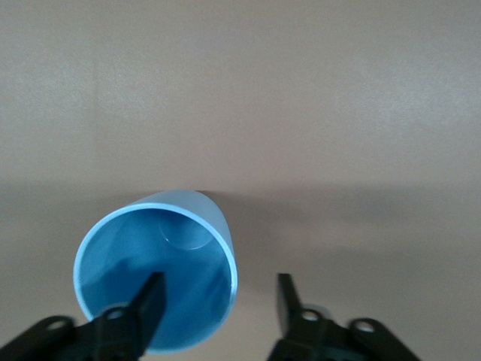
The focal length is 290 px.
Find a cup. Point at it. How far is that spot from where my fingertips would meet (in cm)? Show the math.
Where the fingertips would meet: at (223, 287), depth ~ 16.4 cm
Cup: at (173, 232), depth ~ 24.3 cm
Forward = object depth - fingertip depth = 24.3 - 16.4 = 7.9 cm
Right of the fingertips ~ -4.7 cm
Down from the fingertips ~ -1.7 cm
Straight-line distance = sqrt(forward**2 + right**2 + down**2) = sqrt(7.9**2 + (-4.7)**2 + (-1.7)**2) = 9.3 cm
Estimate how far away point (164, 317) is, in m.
0.17
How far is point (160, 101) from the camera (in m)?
0.23
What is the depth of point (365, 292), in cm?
25.5
